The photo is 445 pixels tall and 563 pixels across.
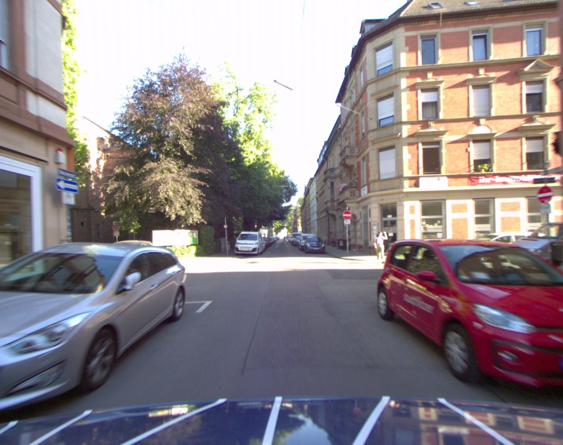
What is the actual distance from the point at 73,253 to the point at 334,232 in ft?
113

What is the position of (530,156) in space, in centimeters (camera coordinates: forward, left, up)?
(2200, -1689, 446)

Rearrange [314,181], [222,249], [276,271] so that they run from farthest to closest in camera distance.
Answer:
[314,181] > [222,249] > [276,271]

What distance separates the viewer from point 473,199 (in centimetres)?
2001

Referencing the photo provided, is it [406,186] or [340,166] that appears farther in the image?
[340,166]

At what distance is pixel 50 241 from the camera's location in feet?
25.2

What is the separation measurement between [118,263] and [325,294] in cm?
588

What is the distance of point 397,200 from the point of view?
20748mm

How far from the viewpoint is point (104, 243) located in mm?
40570

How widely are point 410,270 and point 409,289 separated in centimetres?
35

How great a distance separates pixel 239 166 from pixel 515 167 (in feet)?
72.7

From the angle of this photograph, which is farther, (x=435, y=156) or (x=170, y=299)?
(x=435, y=156)

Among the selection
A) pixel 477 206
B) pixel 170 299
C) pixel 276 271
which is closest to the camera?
pixel 170 299

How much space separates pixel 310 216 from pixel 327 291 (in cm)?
6435

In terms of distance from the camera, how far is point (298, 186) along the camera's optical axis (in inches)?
2415

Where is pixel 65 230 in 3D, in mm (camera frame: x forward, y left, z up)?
(7905, 5441, -208)

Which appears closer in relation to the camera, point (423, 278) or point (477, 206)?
point (423, 278)

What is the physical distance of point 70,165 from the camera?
27.8 ft

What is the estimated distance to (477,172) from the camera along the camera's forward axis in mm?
23838

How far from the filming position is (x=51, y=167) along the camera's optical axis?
7.82 meters

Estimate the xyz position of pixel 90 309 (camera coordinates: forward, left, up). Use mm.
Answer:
(3417, 2102, -960)

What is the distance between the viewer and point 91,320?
131 inches

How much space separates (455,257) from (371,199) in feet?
61.2
